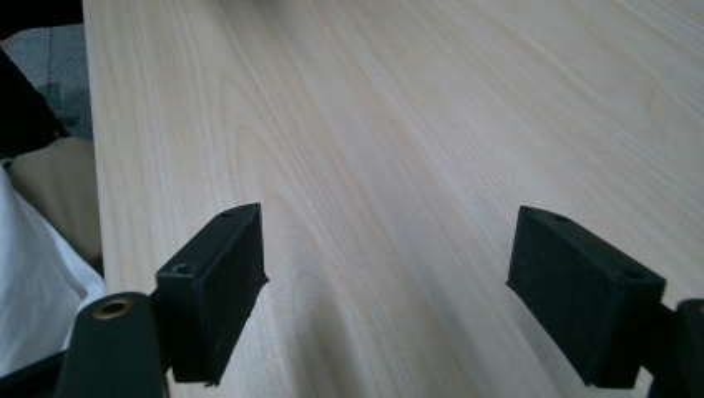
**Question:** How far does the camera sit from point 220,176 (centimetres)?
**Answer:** Approx. 15.6 centimeters

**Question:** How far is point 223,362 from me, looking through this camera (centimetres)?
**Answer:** Approx. 7.1 centimeters

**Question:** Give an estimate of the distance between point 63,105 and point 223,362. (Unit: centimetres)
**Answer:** Approx. 146.0 centimeters

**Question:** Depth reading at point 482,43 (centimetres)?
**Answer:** Approx. 19.3 centimeters

